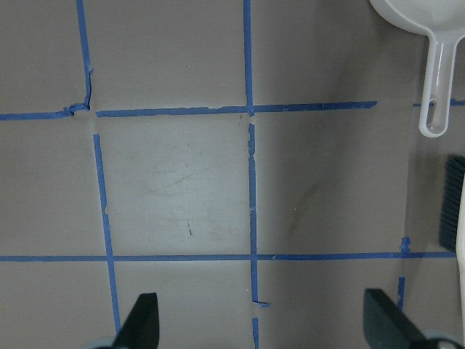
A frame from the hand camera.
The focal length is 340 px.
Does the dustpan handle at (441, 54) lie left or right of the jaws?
Looks like right.

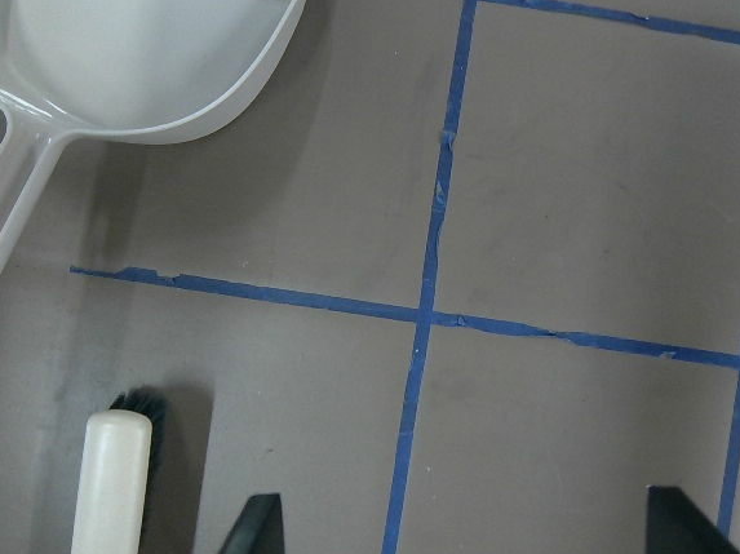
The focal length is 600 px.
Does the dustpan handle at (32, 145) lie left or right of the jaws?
Looks like left.

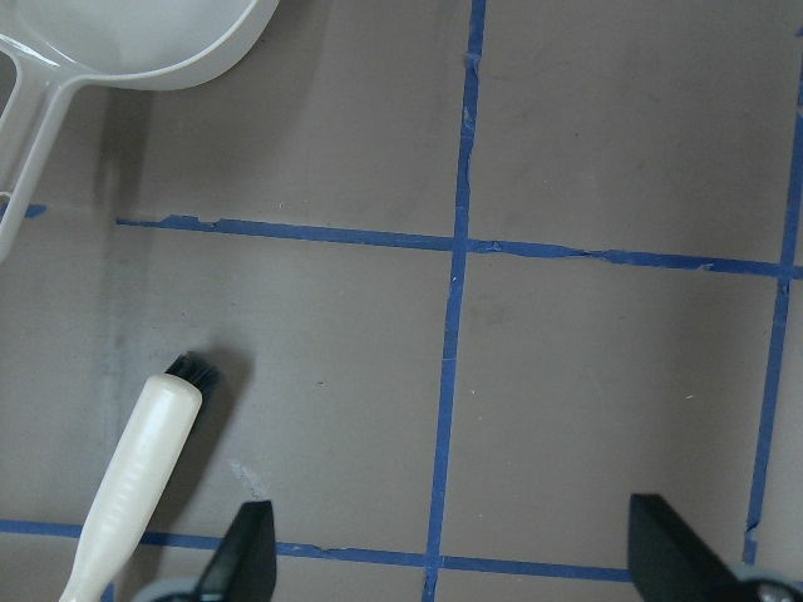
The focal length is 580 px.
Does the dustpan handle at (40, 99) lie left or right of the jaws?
Looks like left.

